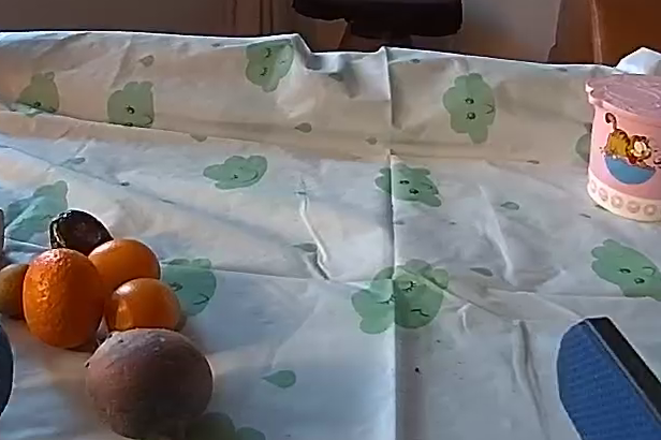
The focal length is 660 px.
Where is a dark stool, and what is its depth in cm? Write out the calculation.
Pixel: (380, 8)
Edges: (296, 12), (461, 12)
Apparent size = 461 - 296 = 165 px
Physical size ~ 56.6 cm
Depth = focal length * physical size / apparent size = 660 * 56.6 / 165 = 226.4 cm
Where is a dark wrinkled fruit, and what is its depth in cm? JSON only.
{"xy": [147, 381], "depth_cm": 22.4}
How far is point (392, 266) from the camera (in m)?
0.36
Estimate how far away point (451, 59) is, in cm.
56.6
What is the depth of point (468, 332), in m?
0.31
